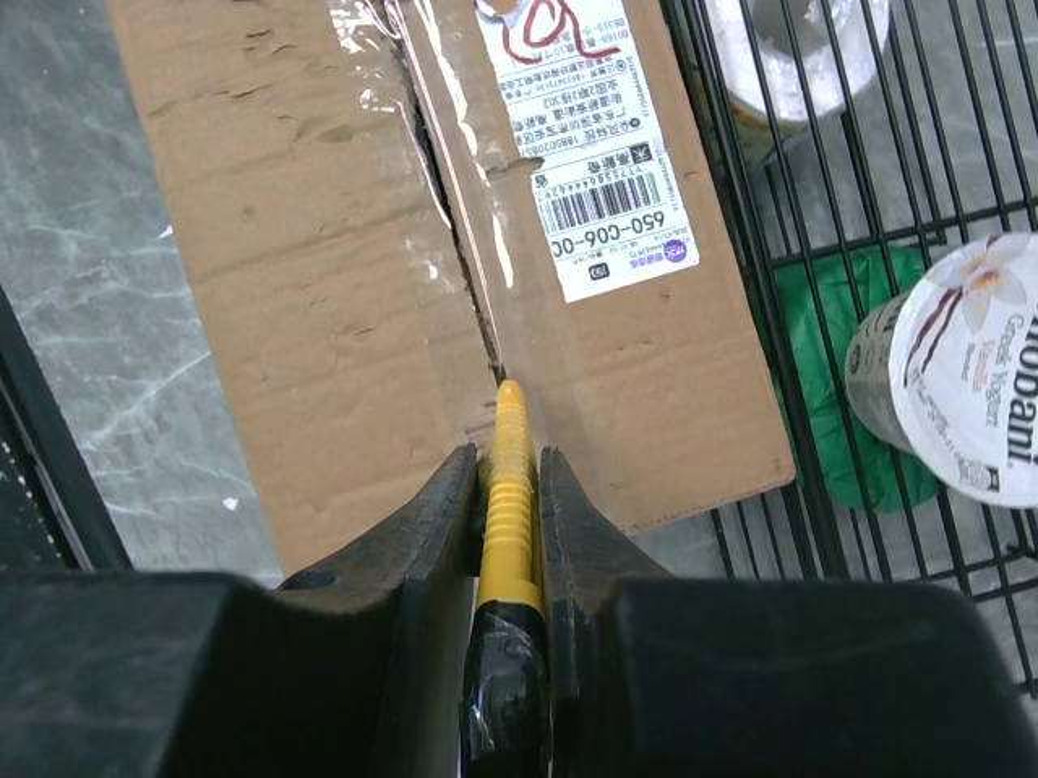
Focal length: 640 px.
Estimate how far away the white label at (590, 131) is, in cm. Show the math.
Physical span ≈ 4.9 cm
Opposite edges: (523, 153), (654, 112)
Apparent span = √((654 - 523)² + (153 - 112)²) = 137 px
Depth = focal length × physical span / apparent span = 640 × 4.9 / 137 = 22.9 cm
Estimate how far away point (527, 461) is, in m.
0.139
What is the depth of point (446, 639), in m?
0.085
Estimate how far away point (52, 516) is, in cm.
40.0
